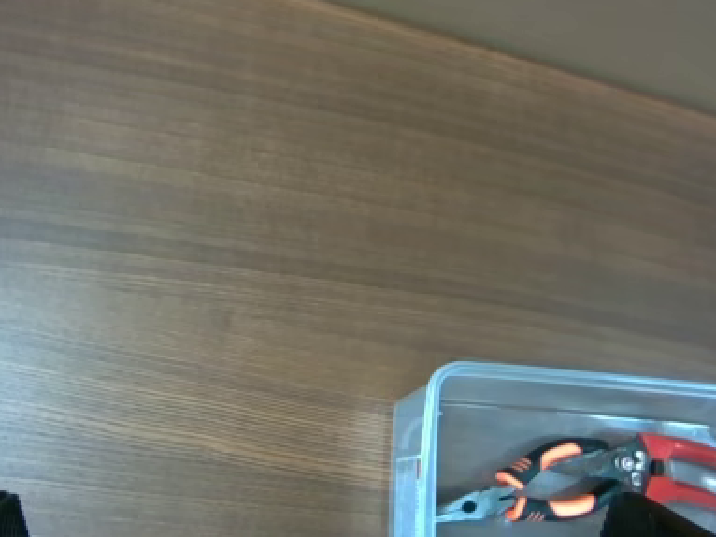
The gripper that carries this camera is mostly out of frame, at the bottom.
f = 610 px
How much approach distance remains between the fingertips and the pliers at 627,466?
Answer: 0.270 metres
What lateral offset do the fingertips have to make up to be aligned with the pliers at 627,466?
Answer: 0.221 metres to the right
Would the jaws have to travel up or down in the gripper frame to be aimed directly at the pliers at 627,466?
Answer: down
